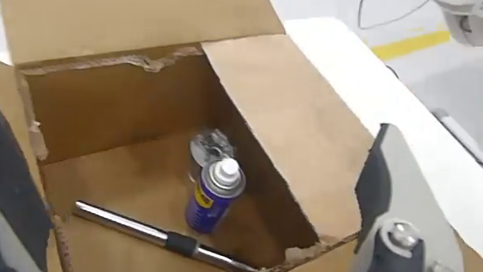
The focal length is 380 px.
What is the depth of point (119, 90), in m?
0.40
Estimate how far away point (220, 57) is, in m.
0.40
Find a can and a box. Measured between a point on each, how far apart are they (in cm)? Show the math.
Can: pixel (223, 182), depth ≈ 35.7 cm
Box: pixel (130, 53), depth ≈ 37.2 cm
Gap in the image plane ≈ 15.1 cm
Depth gap = 37.2 - 35.7 = 1.5 cm
Total distance = √(gap in the image plane² + depth gap²) = √(15.1² + 1.5²) = 15.2 cm
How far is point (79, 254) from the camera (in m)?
0.38
